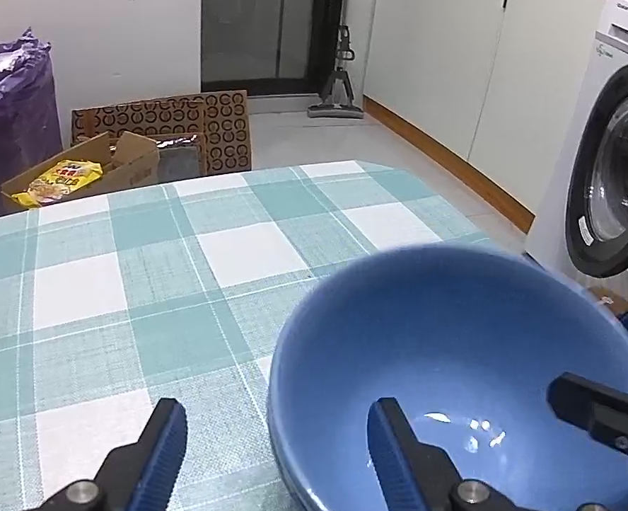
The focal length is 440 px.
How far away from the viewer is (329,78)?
1929 millimetres

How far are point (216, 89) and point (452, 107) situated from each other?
1.01 metres

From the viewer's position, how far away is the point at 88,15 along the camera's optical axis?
34.02 inches

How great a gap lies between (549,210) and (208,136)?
99.2 cm

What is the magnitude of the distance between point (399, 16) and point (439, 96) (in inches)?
17.34

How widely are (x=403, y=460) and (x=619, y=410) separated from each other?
89 mm

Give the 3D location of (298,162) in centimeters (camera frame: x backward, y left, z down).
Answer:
(-155.5, 5.2, -33.8)

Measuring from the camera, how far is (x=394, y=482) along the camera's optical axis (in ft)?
0.28

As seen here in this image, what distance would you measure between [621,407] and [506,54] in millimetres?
1450

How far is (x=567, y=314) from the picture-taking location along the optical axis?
0.19 meters

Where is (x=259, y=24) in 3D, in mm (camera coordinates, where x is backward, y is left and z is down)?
(-1710, 216, -1022)

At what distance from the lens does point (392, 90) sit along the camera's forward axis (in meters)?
1.87

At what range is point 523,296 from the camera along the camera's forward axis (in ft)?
0.68

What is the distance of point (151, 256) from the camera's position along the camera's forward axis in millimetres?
352

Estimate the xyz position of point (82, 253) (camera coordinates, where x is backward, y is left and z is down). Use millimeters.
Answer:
(-345, 204, -5)

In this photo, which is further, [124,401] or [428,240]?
[428,240]

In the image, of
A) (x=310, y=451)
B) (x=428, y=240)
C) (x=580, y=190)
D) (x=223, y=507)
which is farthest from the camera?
(x=580, y=190)

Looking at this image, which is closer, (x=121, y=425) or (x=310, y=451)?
(x=310, y=451)

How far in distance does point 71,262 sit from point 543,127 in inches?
52.42

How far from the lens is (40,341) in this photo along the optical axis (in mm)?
261

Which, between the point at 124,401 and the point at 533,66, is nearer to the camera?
the point at 124,401

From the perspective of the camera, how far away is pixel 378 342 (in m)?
0.21

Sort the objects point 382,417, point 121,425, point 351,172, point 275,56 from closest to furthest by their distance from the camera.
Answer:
point 382,417 < point 121,425 < point 351,172 < point 275,56
